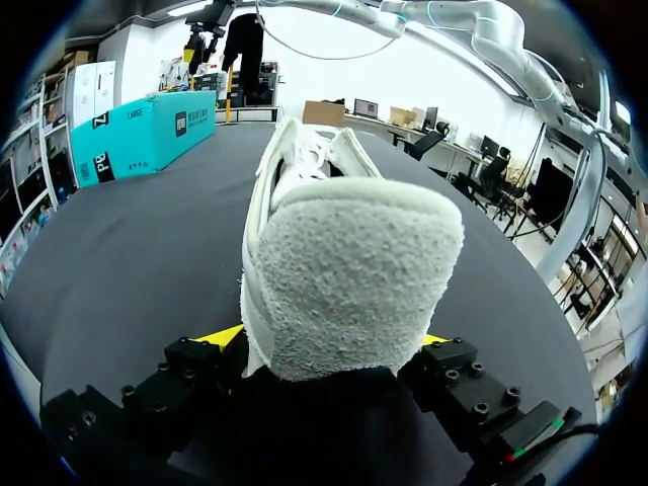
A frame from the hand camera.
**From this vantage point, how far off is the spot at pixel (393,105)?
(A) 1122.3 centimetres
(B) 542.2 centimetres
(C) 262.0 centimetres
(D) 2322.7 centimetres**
(C) 262.0 centimetres

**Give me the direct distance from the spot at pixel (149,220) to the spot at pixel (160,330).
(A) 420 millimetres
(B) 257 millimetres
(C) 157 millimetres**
(C) 157 millimetres

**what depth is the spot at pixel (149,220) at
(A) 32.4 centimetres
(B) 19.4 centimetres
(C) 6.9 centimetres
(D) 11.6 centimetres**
(B) 19.4 centimetres

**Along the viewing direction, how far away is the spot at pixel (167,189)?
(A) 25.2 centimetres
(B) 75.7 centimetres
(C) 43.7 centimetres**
(A) 25.2 centimetres

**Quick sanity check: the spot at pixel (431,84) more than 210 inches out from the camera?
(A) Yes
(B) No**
(B) No

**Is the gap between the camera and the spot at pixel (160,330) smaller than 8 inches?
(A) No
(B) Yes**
(B) Yes

